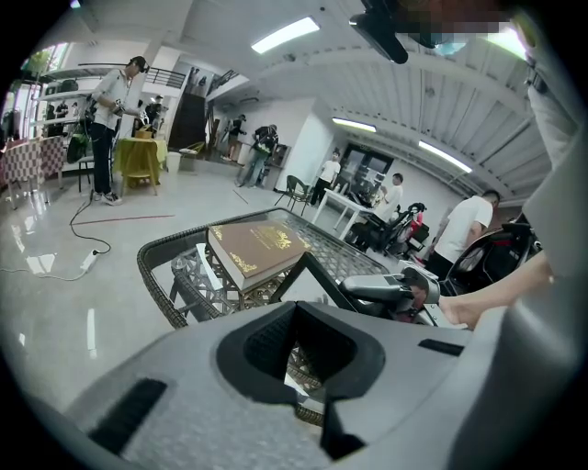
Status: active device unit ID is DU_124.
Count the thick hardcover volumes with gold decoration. Just one.
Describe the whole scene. The view is a fisheye image of a bright, spacious indoor room with a shiny pale floor and long ceiling lights. A dark woven table holding a brown book with gold decoration stands just beyond the gripper. Several people are spread around the room, some near other tables, and a cable with a white power strip lies on the floor at the left.
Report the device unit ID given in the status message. The device unit ID is DU_124.
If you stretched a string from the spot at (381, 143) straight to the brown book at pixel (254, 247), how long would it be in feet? 16.8ft.
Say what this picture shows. A gripper's wide-angle camera looks over a woven table with a brown book on it, in a large room where several people are standing or working.
